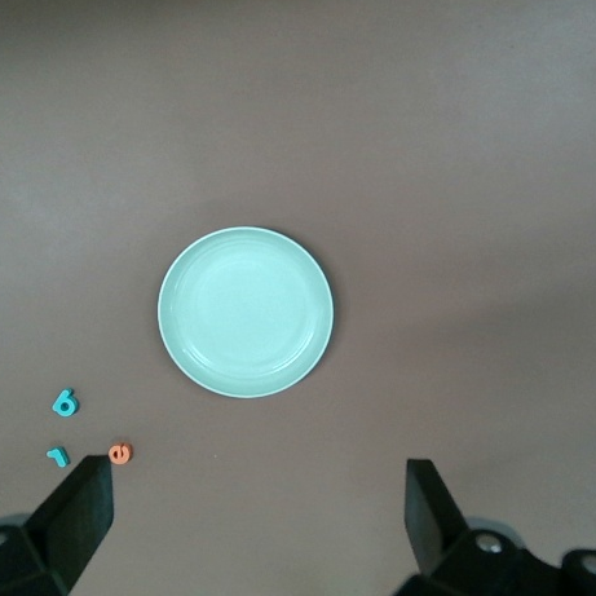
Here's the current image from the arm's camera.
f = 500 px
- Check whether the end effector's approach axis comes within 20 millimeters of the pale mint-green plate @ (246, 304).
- No.
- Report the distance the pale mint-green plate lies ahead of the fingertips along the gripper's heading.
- Roughly 423 millimeters.
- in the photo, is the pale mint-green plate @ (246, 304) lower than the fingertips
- No.
